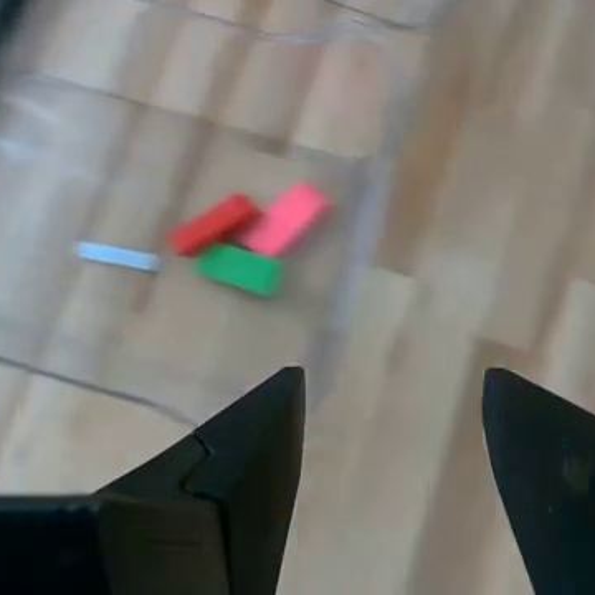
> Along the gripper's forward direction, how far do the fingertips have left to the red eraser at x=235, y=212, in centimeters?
19.1 centimeters.
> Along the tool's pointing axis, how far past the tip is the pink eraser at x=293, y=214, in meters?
0.198 meters.
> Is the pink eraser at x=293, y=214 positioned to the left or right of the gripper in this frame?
Left.
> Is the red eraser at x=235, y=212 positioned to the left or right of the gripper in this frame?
Left.
